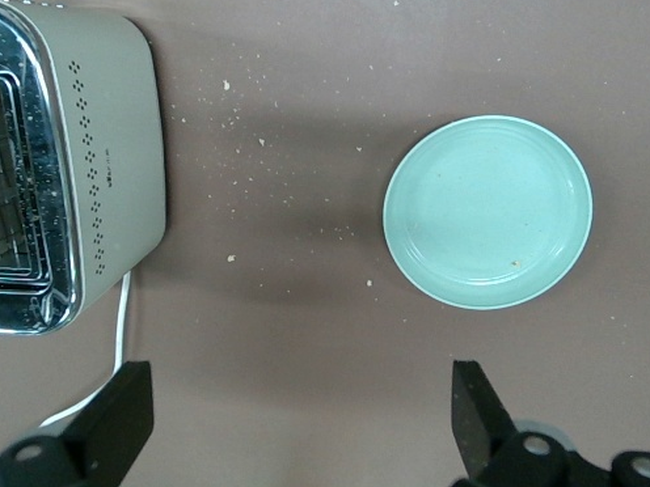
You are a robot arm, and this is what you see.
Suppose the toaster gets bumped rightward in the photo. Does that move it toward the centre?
yes

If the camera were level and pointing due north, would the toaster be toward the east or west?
west

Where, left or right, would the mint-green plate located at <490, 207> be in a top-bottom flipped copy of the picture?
right

